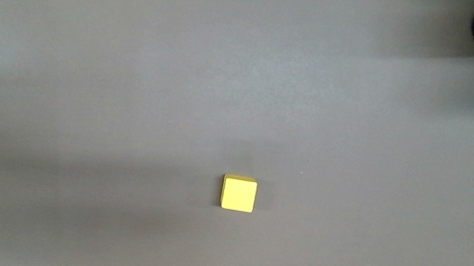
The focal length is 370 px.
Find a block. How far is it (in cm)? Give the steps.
Location: (239, 194)
Edge pixels: (221, 190), (257, 196)
Apparent size = sqrt((257 - 221)^2 + (196 - 190)^2) = 36 px
Physical size ≈ 5.7 cm
Distance from the camera = focal length * physical size / apparent size = 370 * 5.7 / 36 = 58.6 cm
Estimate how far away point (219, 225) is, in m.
0.64
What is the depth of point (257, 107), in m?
0.61
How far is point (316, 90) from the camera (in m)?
0.60
